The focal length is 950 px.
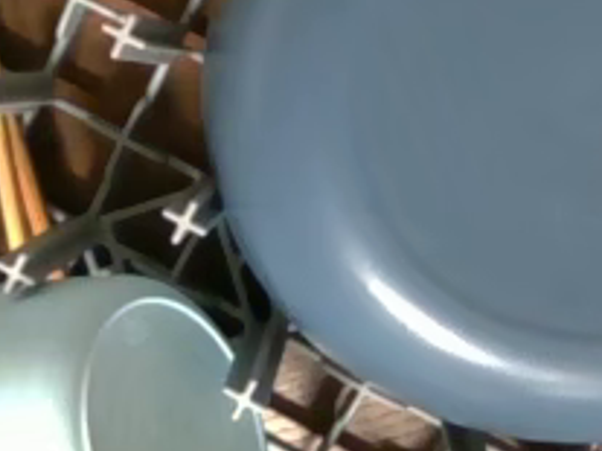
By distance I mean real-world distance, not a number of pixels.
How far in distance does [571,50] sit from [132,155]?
0.159 metres

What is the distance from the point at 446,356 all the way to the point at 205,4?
14.9 cm

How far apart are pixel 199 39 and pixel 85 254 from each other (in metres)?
0.087

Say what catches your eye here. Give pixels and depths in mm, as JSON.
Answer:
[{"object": "plate", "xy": [600, 48], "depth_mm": 238}]

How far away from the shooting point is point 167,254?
340mm

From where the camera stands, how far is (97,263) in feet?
1.115

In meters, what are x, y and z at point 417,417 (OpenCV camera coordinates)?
(0.040, 0.068, 0.355)

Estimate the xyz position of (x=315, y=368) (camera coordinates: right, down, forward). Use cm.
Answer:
(0.4, 5.1, 35.3)

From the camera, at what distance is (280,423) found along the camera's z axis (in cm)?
35.7

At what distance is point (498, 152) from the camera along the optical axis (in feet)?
0.797

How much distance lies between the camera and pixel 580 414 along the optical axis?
264 millimetres

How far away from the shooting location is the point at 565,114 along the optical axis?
241 millimetres

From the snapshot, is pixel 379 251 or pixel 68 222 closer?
pixel 379 251

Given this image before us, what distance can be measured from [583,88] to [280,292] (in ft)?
0.308

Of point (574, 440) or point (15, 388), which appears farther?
point (574, 440)

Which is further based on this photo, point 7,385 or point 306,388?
point 306,388

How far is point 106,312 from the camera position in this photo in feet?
0.812

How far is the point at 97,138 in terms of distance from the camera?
1.105ft
